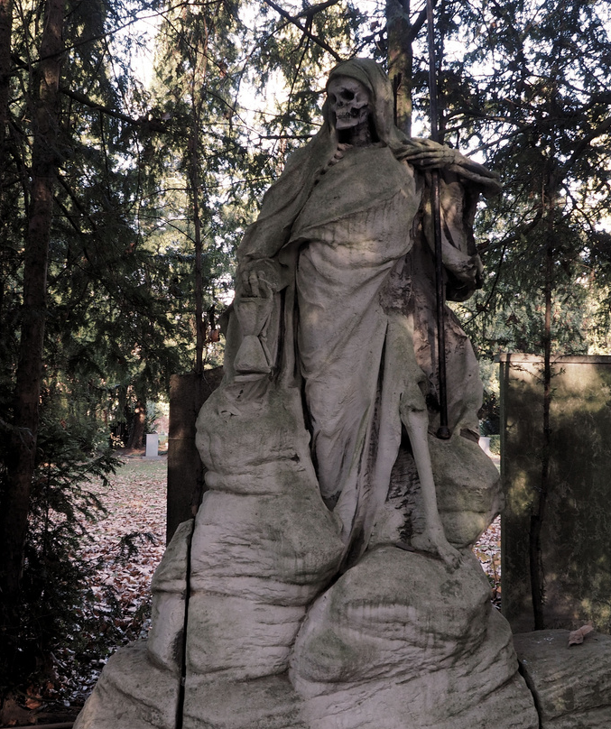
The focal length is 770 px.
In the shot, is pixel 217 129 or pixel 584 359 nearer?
pixel 584 359

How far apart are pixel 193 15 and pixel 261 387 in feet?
13.1

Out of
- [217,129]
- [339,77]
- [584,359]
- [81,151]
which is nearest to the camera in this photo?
[339,77]

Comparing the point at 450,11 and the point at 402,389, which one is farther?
the point at 450,11

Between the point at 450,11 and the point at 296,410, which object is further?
the point at 450,11

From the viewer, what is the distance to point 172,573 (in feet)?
11.1

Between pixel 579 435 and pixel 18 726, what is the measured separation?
16.2 feet

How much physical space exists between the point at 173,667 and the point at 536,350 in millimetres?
6988

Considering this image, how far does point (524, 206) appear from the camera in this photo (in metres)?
8.26

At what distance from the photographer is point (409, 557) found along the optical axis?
3415 mm

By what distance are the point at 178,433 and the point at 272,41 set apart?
403 cm

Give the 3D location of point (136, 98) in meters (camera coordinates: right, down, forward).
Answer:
(-1.36, -2.15, 6.21)

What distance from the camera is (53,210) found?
21.0 feet

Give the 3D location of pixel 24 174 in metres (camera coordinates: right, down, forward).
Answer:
(-2.00, -1.35, 5.46)

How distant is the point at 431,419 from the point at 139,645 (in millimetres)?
1832

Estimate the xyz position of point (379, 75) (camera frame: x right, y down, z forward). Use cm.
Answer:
(37, -144, 385)

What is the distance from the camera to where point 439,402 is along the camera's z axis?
387 centimetres

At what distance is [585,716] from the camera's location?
3350mm

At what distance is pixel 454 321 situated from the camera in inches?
160

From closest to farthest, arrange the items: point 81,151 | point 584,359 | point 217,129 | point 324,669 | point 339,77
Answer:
point 324,669 → point 339,77 → point 81,151 → point 584,359 → point 217,129

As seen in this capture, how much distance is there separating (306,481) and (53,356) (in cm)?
355

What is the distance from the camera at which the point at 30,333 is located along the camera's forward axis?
544cm

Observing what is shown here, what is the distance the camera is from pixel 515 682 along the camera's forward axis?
340 cm
